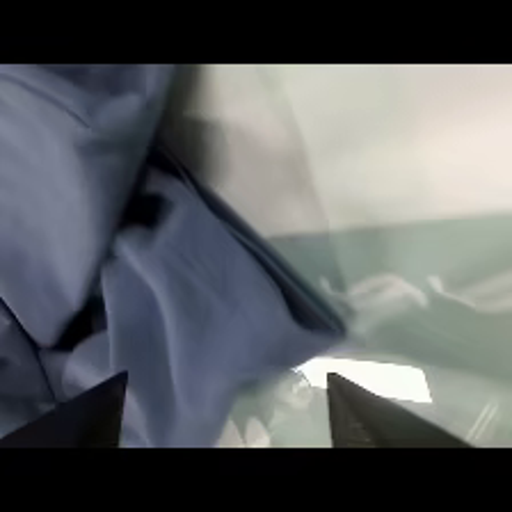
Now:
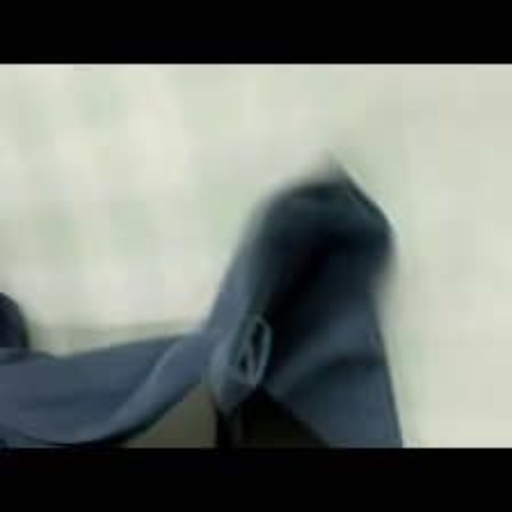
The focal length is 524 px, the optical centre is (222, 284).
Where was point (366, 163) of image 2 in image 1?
out of view
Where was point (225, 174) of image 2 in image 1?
out of view
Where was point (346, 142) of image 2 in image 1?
out of view
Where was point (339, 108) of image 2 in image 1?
out of view
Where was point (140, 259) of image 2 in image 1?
out of view
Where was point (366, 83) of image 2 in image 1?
out of view
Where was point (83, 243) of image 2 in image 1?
out of view
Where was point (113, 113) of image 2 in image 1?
out of view
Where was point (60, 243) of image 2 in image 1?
out of view
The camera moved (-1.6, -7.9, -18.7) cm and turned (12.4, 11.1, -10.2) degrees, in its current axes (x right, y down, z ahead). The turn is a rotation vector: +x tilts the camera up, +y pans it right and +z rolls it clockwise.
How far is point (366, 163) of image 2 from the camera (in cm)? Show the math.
In image 1: out of view, so can't triangulate
Estimated depth ≈ 24.9 cm
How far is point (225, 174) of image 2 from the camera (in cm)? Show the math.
In image 1: out of view, so can't triangulate
Estimated depth ≈ 29.8 cm
